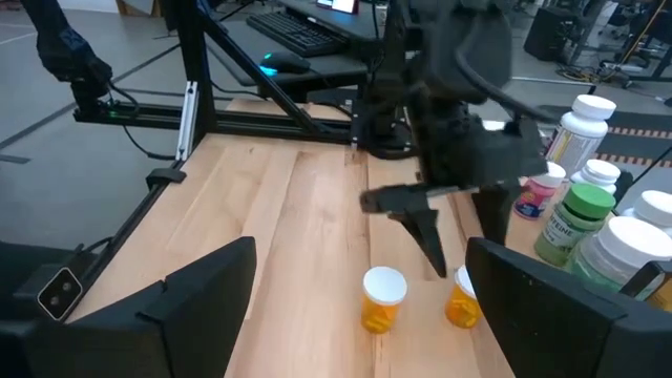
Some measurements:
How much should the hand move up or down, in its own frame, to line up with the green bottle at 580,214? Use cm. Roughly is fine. down 10
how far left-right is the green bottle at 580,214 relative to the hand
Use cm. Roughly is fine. right 26
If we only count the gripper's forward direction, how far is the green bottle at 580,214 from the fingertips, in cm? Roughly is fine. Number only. 25
